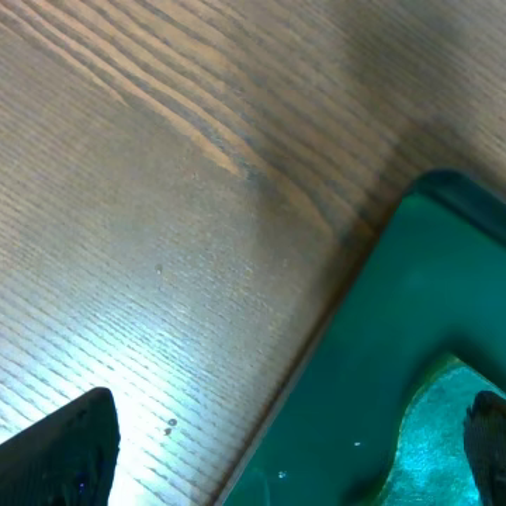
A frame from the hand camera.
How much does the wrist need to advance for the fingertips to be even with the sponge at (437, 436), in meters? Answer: 0.107 m from the fingertips.
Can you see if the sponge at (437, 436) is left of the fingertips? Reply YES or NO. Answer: NO
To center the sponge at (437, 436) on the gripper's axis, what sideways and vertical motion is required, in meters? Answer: Go 0.079 m right and 0.125 m down.
